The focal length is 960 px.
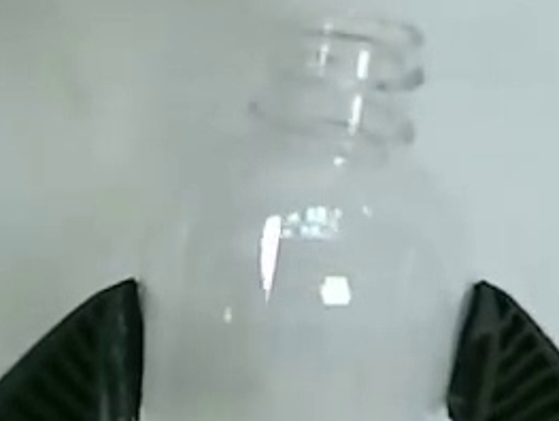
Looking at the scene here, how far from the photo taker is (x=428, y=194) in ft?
0.583

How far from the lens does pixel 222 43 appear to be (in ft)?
0.552

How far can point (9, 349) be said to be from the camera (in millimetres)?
193

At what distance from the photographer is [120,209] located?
181 millimetres

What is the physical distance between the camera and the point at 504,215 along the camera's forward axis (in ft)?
0.590

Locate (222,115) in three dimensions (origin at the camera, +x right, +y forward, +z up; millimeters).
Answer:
(-10, 173, 17)

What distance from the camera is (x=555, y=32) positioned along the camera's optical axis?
16.6 centimetres

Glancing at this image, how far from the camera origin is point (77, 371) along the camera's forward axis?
115 mm

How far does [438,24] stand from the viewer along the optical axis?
0.166 m

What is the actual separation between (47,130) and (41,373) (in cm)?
7.3

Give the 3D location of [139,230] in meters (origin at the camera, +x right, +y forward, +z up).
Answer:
(-0.027, 0.182, -0.004)

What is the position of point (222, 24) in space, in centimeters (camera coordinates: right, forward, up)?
(-1.0, 16.7, 3.2)

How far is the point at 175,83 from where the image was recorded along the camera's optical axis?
17.1cm
